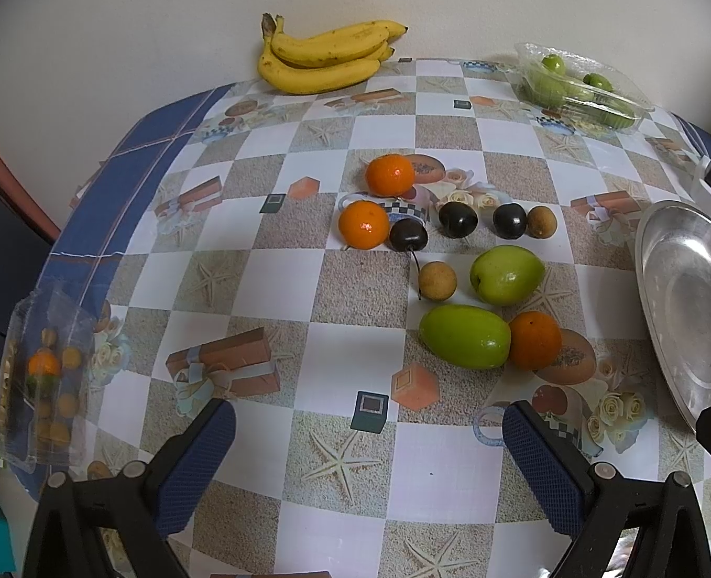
Which one is closer up, the surface at [466, 567] or the surface at [156, 193]?
The surface at [466, 567]
Between the surface at [103, 370] and the surface at [373, 399], which is further from where the shot was taken?
The surface at [103, 370]
From the camera, how far is the surface at [276, 256]?
25.6cm
More than 34cm between the camera and the surface at [273, 371]? (yes/no)
No
